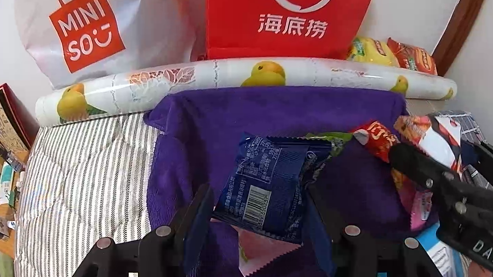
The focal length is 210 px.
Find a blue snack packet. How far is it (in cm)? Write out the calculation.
Location: (267, 180)
Endpoints: (256, 233), (294, 137)
Span in the image = √((294 - 256)² + (233 - 137)²) = 103 px
True span ≈ 5.5 cm
Depth = focal length × true span / span in the image = 210 × 5.5 / 103 = 11.2 cm
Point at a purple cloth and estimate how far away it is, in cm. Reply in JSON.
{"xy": [199, 138], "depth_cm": 21.7}
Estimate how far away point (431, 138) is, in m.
0.09
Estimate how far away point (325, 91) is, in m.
0.26
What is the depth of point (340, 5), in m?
0.23
